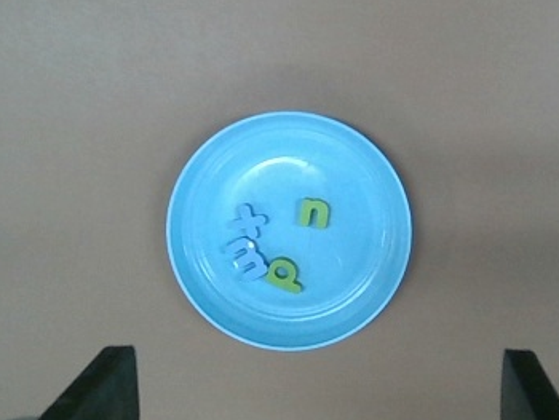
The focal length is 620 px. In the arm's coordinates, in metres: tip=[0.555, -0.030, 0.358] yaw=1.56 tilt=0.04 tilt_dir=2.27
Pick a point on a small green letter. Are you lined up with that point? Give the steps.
Small green letter: pixel (315, 211)
Spot straight below the gripper: (332, 199)
Offset right in the picture ~ -0.015 m
Offset up in the picture ~ -0.010 m
Picture right, in the arm's axes = (cos(yaw), sin(yaw)) = (cos(1.56), sin(1.56)) = (0.011, 1.000)
Picture up, in the arm's axes = (-sin(yaw), cos(yaw)) = (-1.000, 0.011)
Move = offset right * picture right + offset up * picture up = -0.015 * (0.011, 1.000) + (-0.010) * (-1.000, 0.011) = (0.010, -0.015) m
Target = tip + move = (0.555, -0.030) + (0.010, -0.015) = (0.565, -0.045) m
Distance to move = sqrt(0.010**2 + (-0.015)**2) = 0.018 m
Lined up (within 0.02 m)? 0.018 < 0.02, so yes
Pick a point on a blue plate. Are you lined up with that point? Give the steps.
Blue plate: pixel (291, 230)
Spot straight below the gripper: (332, 199)
Offset right in the picture ~ -0.036 m
Offset up in the picture ~ -0.025 m
Picture right, in the arm's axes = (cos(yaw), sin(yaw)) = (cos(1.56), sin(1.56)) = (0.011, 1.000)
Picture up, in the arm's axes = (-sin(yaw), cos(yaw)) = (-1.000, 0.011)
Move = offset right * picture right + offset up * picture up = -0.036 * (0.011, 1.000) + (-0.025) * (-1.000, 0.011) = (0.025, -0.036) m
Target = tip + move = (0.555, -0.030) + (0.025, -0.036) = (0.580, -0.066) m
Distance to move = sqrt(0.025**2 + (-0.036)**2) = 0.044 m
Lined up (within 0.02 m)? 0.044 >= 0.02, so no
